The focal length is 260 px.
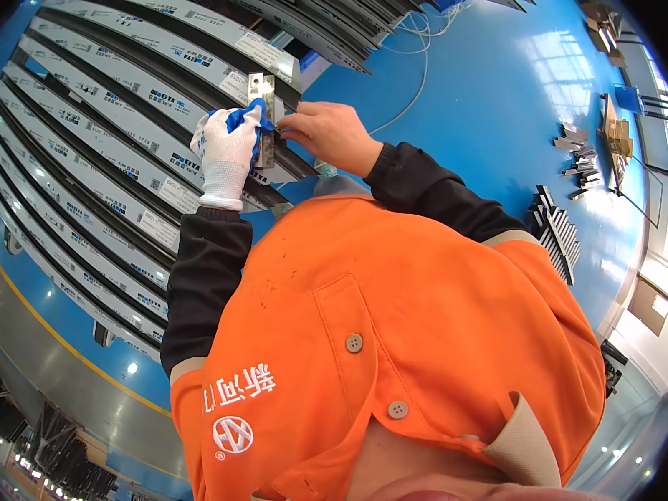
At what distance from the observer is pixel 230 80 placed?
279 millimetres

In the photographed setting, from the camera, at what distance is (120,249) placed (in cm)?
31.9

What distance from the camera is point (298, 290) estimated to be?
170 millimetres

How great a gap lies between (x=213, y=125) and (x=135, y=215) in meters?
0.210

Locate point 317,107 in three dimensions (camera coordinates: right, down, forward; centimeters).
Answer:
(-1.7, -17.0, 27.0)

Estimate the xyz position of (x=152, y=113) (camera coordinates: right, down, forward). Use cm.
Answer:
(-26.5, -21.0, 26.7)

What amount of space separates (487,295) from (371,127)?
47.01 inches

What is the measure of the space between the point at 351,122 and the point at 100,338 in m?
0.728

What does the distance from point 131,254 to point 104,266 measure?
0.084m

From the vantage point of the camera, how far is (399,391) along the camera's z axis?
0.424 feet

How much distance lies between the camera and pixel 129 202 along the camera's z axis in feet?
0.995

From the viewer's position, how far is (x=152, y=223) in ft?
1.055

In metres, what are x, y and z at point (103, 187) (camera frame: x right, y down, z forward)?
(-0.375, -0.111, 0.281)

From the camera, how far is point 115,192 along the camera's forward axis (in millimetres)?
290

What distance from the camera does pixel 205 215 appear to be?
25.1 cm

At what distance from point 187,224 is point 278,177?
0.147m

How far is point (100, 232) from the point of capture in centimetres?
30.0

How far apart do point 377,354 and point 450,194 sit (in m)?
0.213

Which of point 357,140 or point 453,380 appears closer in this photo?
point 453,380

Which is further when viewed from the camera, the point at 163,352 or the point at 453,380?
the point at 163,352
